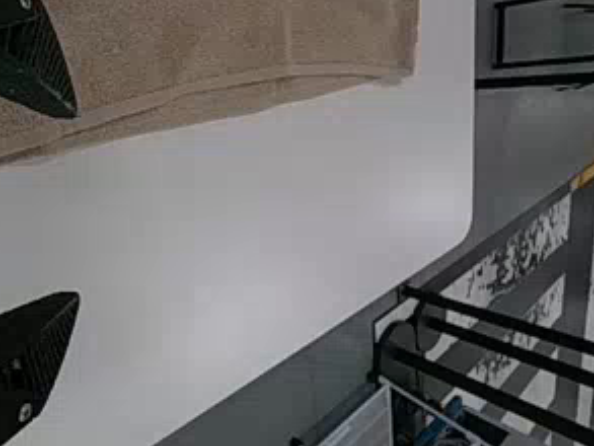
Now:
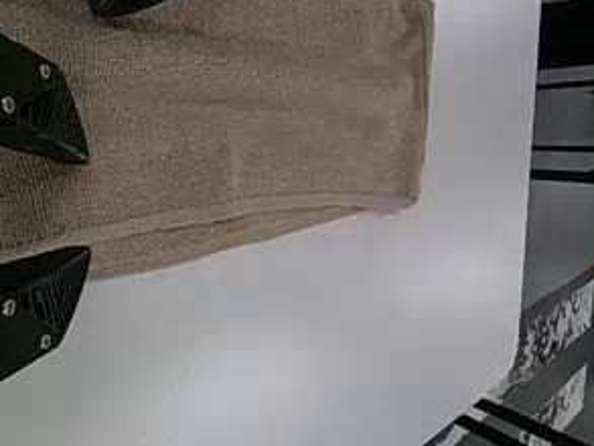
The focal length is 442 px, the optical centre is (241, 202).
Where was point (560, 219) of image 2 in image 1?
[536, 137]
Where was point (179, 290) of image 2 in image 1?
[163, 136]
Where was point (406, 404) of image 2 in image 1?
[371, 254]
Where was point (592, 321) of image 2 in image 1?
[570, 234]
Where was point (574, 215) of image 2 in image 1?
[550, 133]
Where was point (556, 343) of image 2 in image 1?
[535, 256]
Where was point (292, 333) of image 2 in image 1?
[264, 181]
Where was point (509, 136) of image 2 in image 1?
[453, 17]
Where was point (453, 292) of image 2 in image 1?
[408, 159]
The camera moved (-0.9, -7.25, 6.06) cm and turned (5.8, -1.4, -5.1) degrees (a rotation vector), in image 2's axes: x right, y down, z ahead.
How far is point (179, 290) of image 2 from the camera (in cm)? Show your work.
Match in image 1: (163, 136)
Lens distortion: small
With the camera's turn undone = (163, 136) rotated by (-5.8, 1.4, 5.1) degrees = (179, 175)
Parallax in y = 175 - 290 = -115 px
Pixels from centre = 175 - 202 = -27 px
Depth = (focal length * move down - pixels from centre * move ahead) / parallax = (442 * (-7.25) - (-27) * 6.06) / (-115) = (-3204.5 - (-163.62)) / (-115) = -3040.88 / (-115) = 26.4 cm
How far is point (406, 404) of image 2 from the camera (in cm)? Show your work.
Match in image 1: (371, 254)
Lens distortion: small
With the camera's turn undone = (371, 254) rotated by (-5.8, 1.4, 5.1) degrees = (378, 313)
Parallax in y = 313 - 404 = -91 px
Pixels from centre = 313 - 202 = 111 px
Depth = (focal length * move down - pixels from centre * move ahead) / parallax = (442 * (-7.25) - 111 * 6.06) / (-91) = (-3204.5 - 672.66) / (-91) = -3877.16 / (-91) = 42.6 cm
